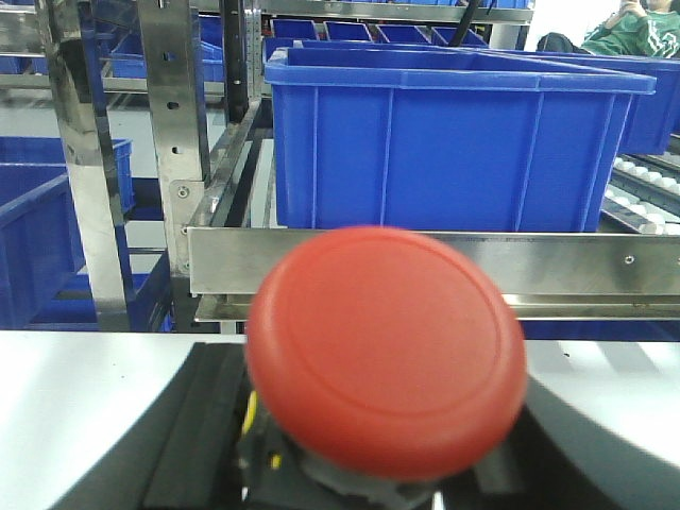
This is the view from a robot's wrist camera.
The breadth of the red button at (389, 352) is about 4.4 cm.
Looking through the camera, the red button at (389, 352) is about 7.8 cm away.
